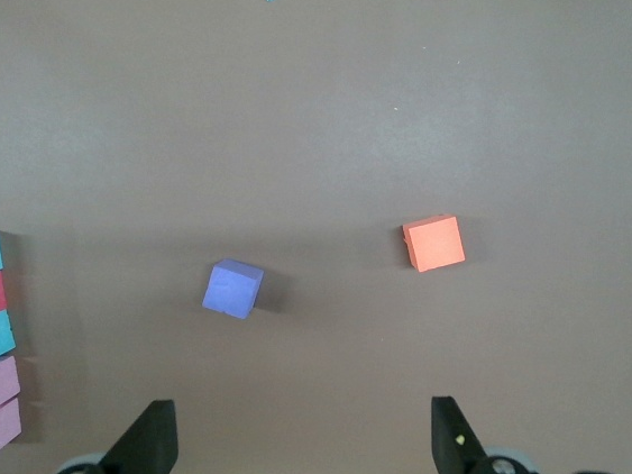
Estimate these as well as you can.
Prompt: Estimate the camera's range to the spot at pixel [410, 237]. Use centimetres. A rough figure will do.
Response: 56 centimetres.

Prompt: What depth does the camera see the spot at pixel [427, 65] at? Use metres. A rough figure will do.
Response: 0.58 metres.

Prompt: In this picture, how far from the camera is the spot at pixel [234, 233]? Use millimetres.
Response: 627 millimetres.

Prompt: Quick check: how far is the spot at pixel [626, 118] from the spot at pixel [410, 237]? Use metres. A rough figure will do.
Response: 0.34 metres.

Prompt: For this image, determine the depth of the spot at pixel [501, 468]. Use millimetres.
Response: 101 millimetres.

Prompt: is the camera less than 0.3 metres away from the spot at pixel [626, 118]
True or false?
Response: False.

